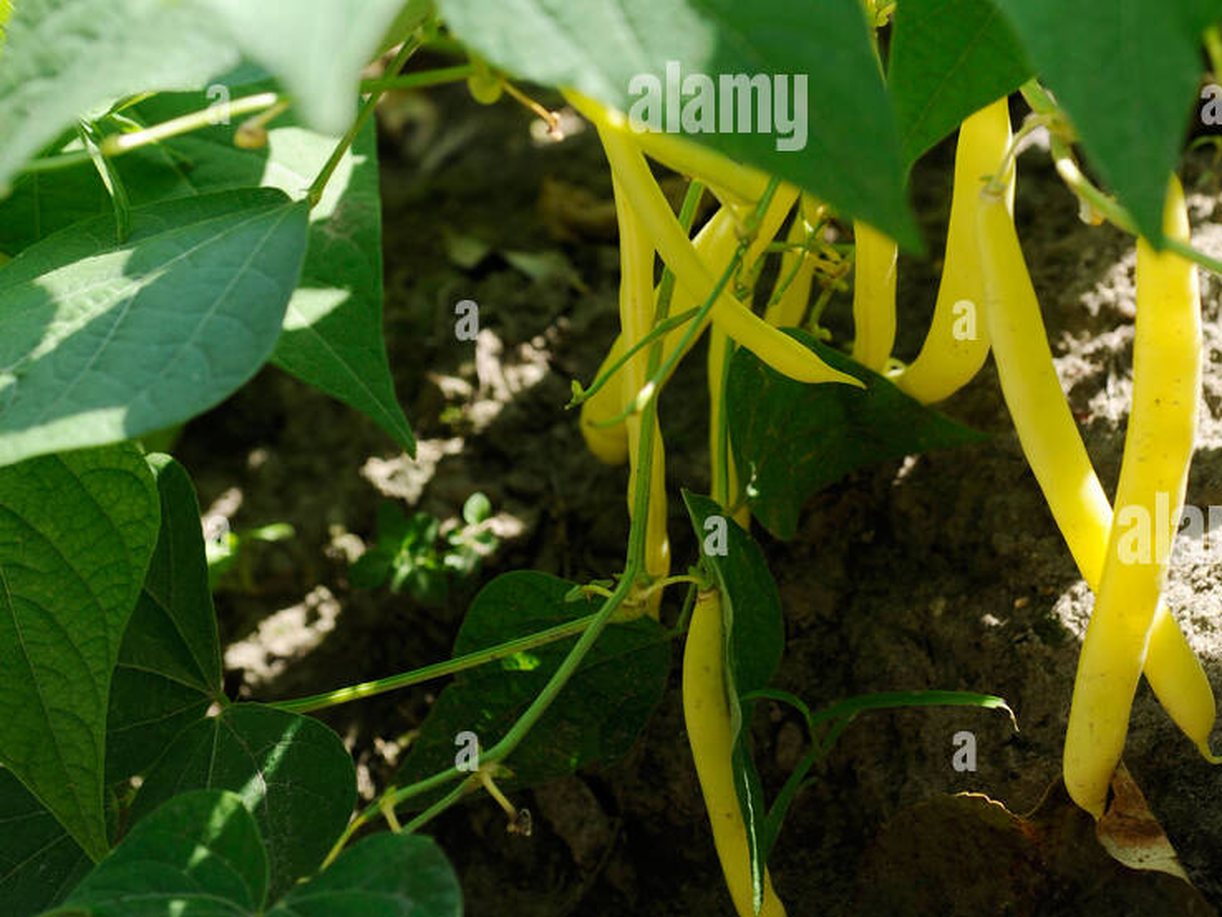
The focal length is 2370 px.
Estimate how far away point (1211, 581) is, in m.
0.519
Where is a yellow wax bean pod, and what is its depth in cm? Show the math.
Location: (1068, 456)
Endpoints: (1008, 120), (1207, 756)
Apparent size = √((1207 − 1008)² + (756 − 120)²) = 666 px
Actual size ≈ 13.3 cm
Distance = focal length × actual size / apparent size = 2370 × 13.3 / 666 = 47.3 cm
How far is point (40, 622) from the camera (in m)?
0.450
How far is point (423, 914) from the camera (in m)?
0.384
